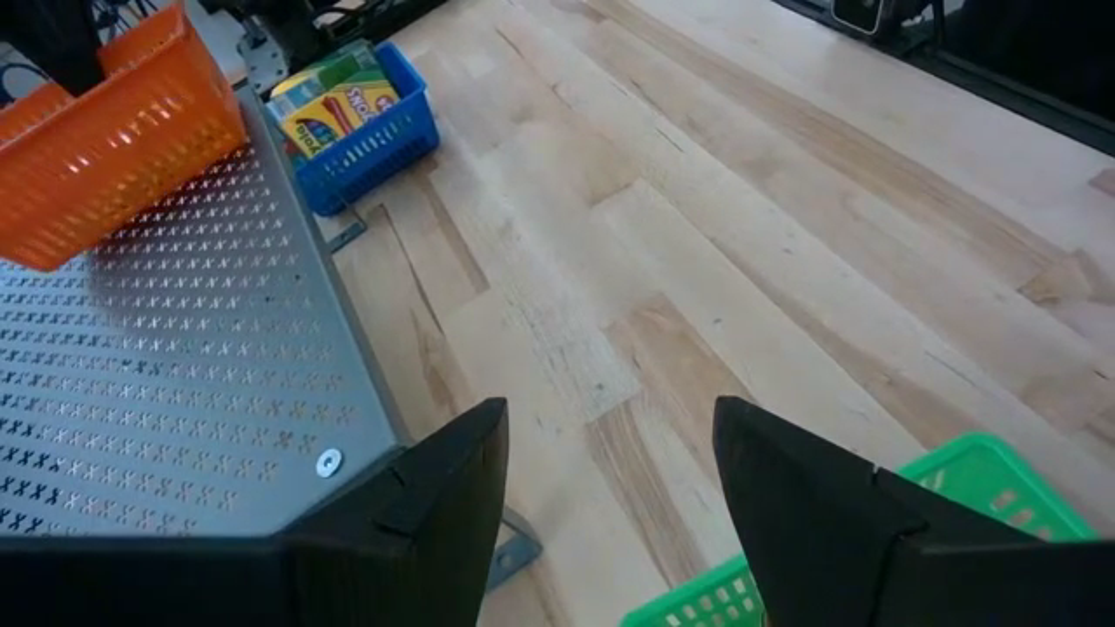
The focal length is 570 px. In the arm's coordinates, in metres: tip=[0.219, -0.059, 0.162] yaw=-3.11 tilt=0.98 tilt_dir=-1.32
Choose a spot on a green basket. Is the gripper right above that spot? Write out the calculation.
Green basket: pixel (973, 471)
Spot straight below the gripper: (713, 577)
Error right in the picture ≈ 0.101 m
Error up in the picture ≈ 0.023 m
Picture right, in the arm's axes = (cos(yaw), sin(yaw)) = (cos(-3.11), sin(-3.11)) = (-1.000, -0.032)
Picture up, in the arm's axes = (-sin(yaw), cos(yaw)) = (0.032, -1.000)
Move = error right * picture right + error up * picture up = 0.101 * (-1.000, -0.032) + 0.023 * (0.032, -1.000) = (-0.100, -0.026) m
Goal = tip + move = (0.219, -0.059) + (-0.100, -0.026) = (0.119, -0.085) m
Length of the move = sqrt((-0.100)^2 + (-0.026)^2) = 0.103 m
Lined up (within 0.02 m)? 0.103 >= 0.02, so no
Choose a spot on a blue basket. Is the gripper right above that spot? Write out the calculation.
Blue basket: pixel (396, 138)
Spot straight below the gripper: (713, 577)
Error right in the picture ≈ -0.203 m
Error up in the picture ≈ 0.345 m
Picture right, in the arm's axes = (cos(yaw), sin(yaw)) = (cos(-3.11), sin(-3.11)) = (-1.000, -0.032)
Picture up, in the arm's axes = (-sin(yaw), cos(yaw)) = (0.032, -1.000)
Move = error right * picture right + error up * picture up = -0.203 * (-1.000, -0.032) + 0.345 * (0.032, -1.000) = (0.214, -0.339) m
Goal = tip + move = (0.219, -0.059) + (0.214, -0.339) = (0.433, -0.398) m
Length of the move = sqrt(0.214^2 + (-0.339)^2) = 0.401 m
Lined up (within 0.02 m)? 0.401 >= 0.02, so no
